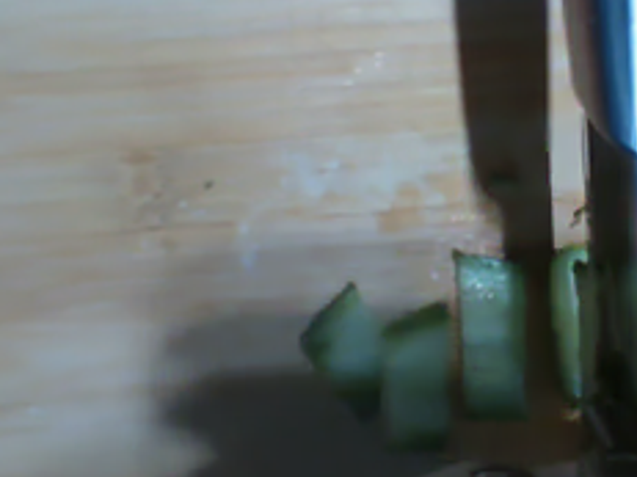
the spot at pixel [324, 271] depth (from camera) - 0.298 m
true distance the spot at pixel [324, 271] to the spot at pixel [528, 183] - 0.054 m
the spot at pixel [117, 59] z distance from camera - 0.296 m
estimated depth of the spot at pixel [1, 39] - 0.296 m
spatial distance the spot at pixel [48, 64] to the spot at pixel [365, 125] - 0.075 m
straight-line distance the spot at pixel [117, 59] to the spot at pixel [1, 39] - 0.027 m
